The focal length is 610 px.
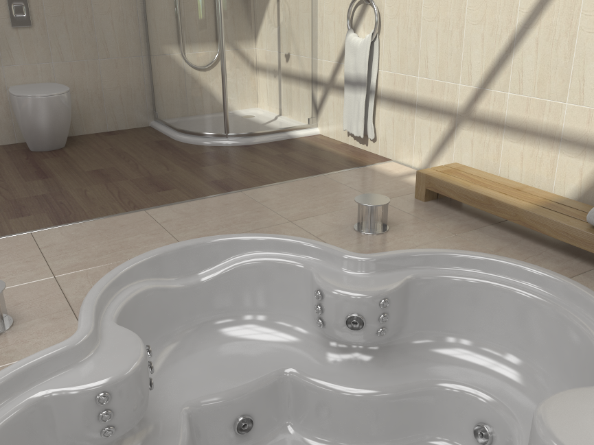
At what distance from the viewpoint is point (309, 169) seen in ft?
11.3

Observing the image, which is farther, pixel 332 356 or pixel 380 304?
pixel 332 356

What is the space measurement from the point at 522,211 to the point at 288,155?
5.38 ft

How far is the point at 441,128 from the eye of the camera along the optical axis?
10.5 feet

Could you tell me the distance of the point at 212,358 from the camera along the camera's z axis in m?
2.40

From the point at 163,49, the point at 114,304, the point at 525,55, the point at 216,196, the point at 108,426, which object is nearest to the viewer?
the point at 108,426

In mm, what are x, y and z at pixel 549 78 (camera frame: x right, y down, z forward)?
(1071, -611, 2584)

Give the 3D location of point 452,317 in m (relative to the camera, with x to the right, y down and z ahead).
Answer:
(0.60, 0.37, 2.35)

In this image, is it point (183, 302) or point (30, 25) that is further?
point (30, 25)

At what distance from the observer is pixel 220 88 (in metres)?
3.84

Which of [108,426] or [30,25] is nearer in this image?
[108,426]

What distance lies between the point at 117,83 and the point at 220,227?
2.12 metres

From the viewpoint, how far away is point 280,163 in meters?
3.54

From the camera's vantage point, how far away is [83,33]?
405 centimetres

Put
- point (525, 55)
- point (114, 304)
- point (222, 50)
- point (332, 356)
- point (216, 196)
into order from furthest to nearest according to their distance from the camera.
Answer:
1. point (222, 50)
2. point (216, 196)
3. point (525, 55)
4. point (332, 356)
5. point (114, 304)

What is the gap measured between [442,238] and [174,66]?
7.43 feet

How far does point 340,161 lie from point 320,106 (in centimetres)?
71

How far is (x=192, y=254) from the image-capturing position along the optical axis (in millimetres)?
2445

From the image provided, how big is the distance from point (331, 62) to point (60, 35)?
178cm

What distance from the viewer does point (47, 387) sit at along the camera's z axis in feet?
5.52

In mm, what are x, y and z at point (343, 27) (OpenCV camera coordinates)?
(282, -1197, 3739)

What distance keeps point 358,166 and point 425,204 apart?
69 centimetres

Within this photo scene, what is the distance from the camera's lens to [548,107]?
2.62 metres
